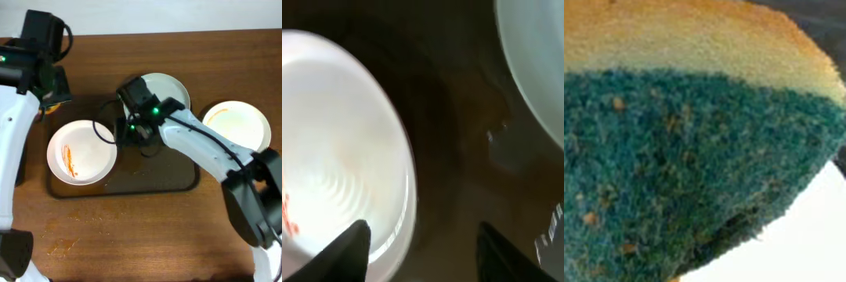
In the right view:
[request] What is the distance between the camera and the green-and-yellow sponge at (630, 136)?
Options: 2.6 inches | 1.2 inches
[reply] 2.6 inches
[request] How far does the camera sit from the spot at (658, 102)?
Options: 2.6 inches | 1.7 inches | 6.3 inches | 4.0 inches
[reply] 2.6 inches
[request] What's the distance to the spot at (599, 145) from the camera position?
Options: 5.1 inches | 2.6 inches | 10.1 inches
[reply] 2.6 inches
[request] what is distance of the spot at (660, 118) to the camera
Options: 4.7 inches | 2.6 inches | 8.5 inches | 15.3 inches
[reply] 2.6 inches
